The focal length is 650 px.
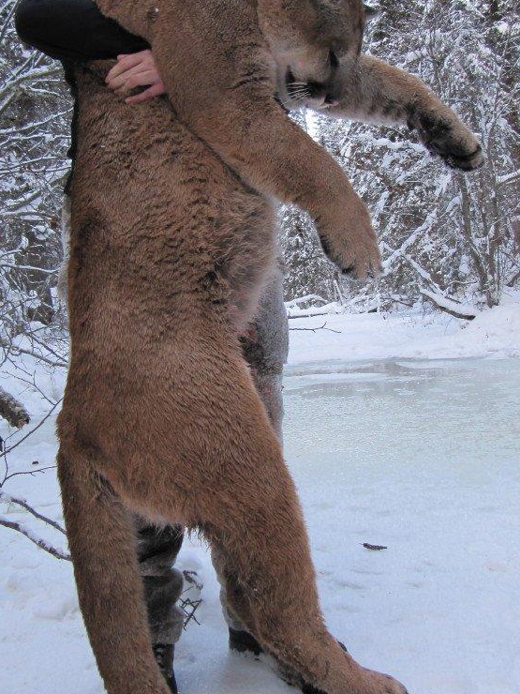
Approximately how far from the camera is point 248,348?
7.34ft

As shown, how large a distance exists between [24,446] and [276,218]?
457 cm

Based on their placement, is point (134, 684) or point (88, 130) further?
point (88, 130)

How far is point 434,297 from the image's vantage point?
12643mm

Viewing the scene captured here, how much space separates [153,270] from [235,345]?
12.5 inches

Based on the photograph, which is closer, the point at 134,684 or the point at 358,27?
the point at 134,684

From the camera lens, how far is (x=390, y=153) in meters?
14.2

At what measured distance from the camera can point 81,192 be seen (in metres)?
1.96

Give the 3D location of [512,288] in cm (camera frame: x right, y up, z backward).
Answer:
(486, 114, -1260)

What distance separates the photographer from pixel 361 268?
197cm

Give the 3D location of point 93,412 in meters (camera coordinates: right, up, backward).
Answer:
(-0.45, -0.17, -1.77)

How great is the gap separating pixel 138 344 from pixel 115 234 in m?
0.34

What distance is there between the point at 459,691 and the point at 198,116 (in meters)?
1.77

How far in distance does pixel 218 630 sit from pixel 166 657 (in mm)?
429

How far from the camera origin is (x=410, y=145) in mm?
13688

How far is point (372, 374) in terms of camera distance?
28.6 feet

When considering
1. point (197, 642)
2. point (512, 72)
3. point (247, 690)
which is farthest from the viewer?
point (512, 72)

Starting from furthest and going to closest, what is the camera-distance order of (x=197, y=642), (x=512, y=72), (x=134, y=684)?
(x=512, y=72)
(x=197, y=642)
(x=134, y=684)

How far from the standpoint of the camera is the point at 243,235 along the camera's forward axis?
6.36 ft

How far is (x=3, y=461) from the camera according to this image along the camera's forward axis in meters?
5.32

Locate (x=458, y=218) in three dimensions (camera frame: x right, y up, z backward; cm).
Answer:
(421, 272, -1373)

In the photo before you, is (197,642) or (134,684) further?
(197,642)

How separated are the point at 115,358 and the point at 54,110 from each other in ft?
25.3
